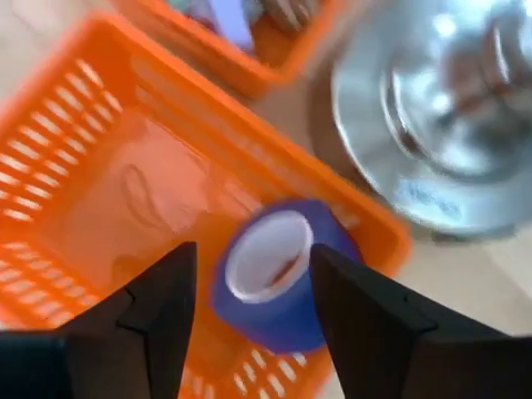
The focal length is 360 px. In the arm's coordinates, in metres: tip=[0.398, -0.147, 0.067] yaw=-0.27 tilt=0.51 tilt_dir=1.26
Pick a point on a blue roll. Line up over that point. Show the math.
Blue roll: pixel (263, 294)
Spot straight below the gripper: (247, 258)
Error right in the image: about 0.004 m
Error up in the image: about -0.012 m
Image right, in the arm's axes = (cos(yaw), sin(yaw)) = (cos(-0.27), sin(-0.27)) = (0.964, -0.267)
Image up, in the arm's axes = (-sin(yaw), cos(yaw)) = (0.267, 0.964)
Move = error right * image right + error up * image up = 0.004 * (0.964, -0.267) + (-0.012) * (0.267, 0.964) = (0.001, -0.013) m
Target = tip + move = (0.398, -0.147) + (0.001, -0.013) = (0.399, -0.160) m
Length of the move = sqrt(0.001^2 + (-0.013)^2) = 0.013 m
Already lined up (within 0.02 m)? 0.013 < 0.02, so yes
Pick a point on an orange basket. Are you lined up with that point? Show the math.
Orange basket: pixel (122, 164)
Spot straight below the gripper: (247, 258)
Error right in the image: about -0.062 m
Error up in the image: about 0.047 m
Image right, in the arm's axes = (cos(yaw), sin(yaw)) = (cos(-0.27), sin(-0.27)) = (0.964, -0.267)
Image up, in the arm's axes = (-sin(yaw), cos(yaw)) = (0.267, 0.964)
Move = error right * image right + error up * image up = -0.062 * (0.964, -0.267) + 0.047 * (0.267, 0.964) = (-0.047, 0.062) m
Target = tip + move = (0.398, -0.147) + (-0.047, 0.062) = (0.351, -0.085) m
Length of the move = sqrt((-0.047)^2 + 0.062^2) = 0.078 m
Lined up (within 0.02 m)? 0.078 >= 0.02, so no
